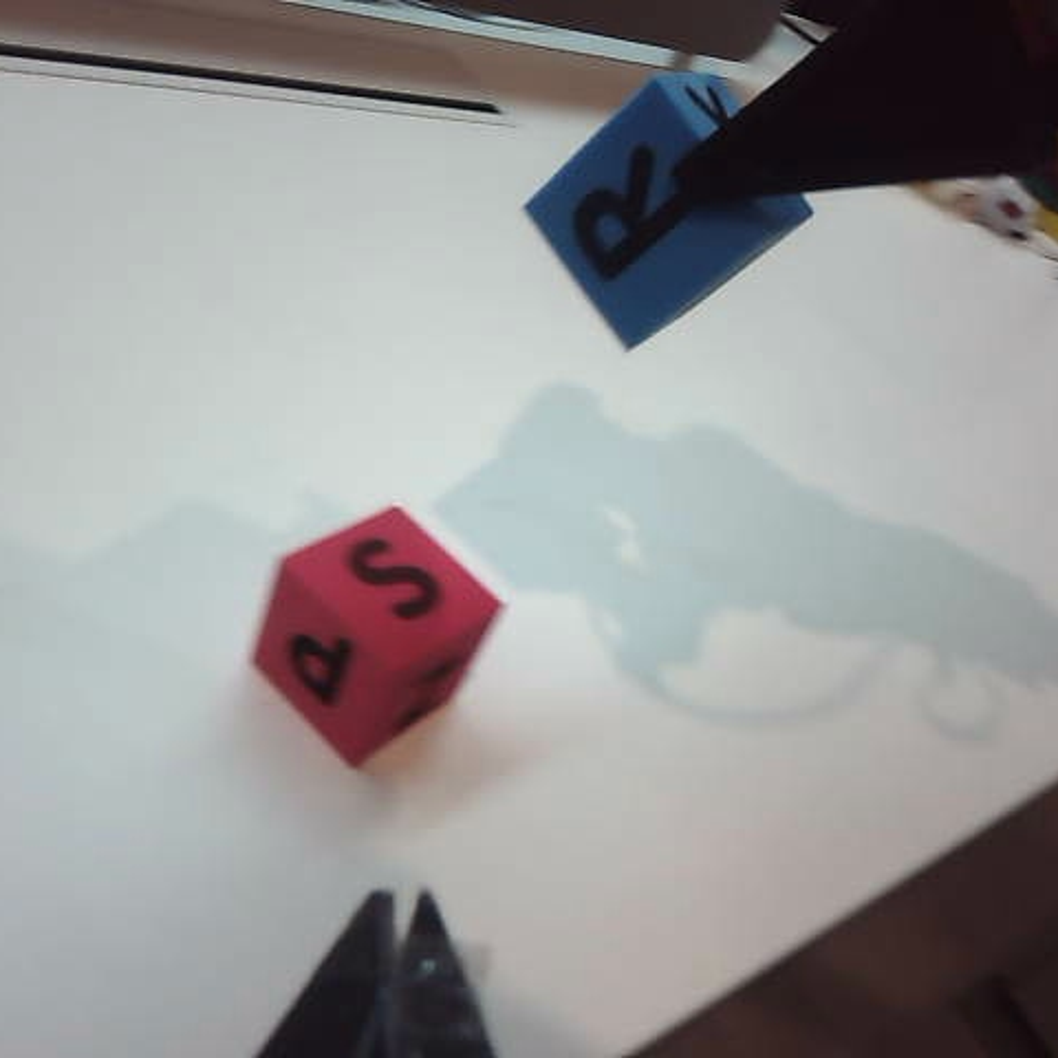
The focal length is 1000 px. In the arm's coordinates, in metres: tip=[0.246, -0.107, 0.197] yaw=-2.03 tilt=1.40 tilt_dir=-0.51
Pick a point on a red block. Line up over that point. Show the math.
Red block: at (375, 631)
Spot straight below the gripper: below the picture
Gap right in the picture ≈ 0.010 m
Gap up in the picture ≈ 0.161 m
Picture right, in the arm's axes = (cos(yaw), sin(yaw)) = (cos(-2.03), sin(-2.03)) = (-0.443, -0.896)
Picture up, in the arm's axes = (-sin(yaw), cos(yaw)) = (0.896, -0.443)
Move = gap right * picture right + gap up * picture up = 0.010 * (-0.443, -0.896) + 0.161 * (0.896, -0.443) = (0.140, -0.080) m
New position = tip + move = (0.246, -0.107) + (0.140, -0.080) = (0.386, -0.187) m
Length of the move = sqrt(0.140^2 + (-0.080)^2) = 0.161 m
Lined up already (within 0.02 m)? 0.161 >= 0.02, so no
